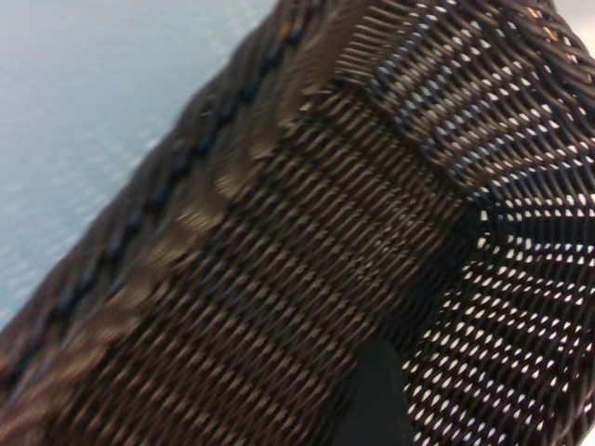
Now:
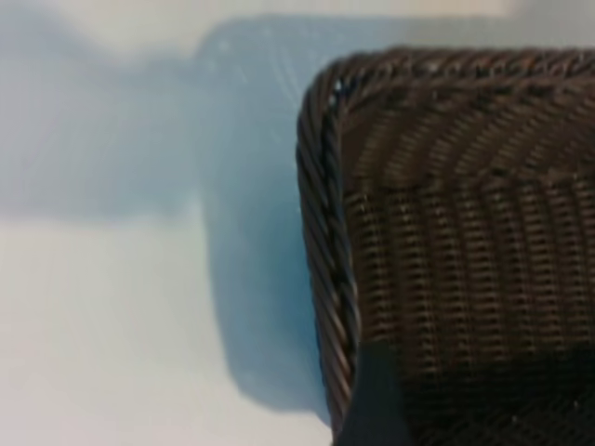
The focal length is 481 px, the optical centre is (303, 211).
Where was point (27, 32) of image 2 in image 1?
out of view
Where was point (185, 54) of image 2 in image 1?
out of view
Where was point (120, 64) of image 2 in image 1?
out of view
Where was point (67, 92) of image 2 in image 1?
out of view
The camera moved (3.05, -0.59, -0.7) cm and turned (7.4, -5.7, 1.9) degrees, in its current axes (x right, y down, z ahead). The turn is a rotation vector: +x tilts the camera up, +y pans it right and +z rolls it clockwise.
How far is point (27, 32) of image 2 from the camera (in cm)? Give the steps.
In image 1: out of view, so can't triangulate
Depth by eye ≈ 26.0 cm
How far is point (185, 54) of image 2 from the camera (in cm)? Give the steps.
In image 1: out of view, so can't triangulate
Depth by eye ≈ 28.5 cm
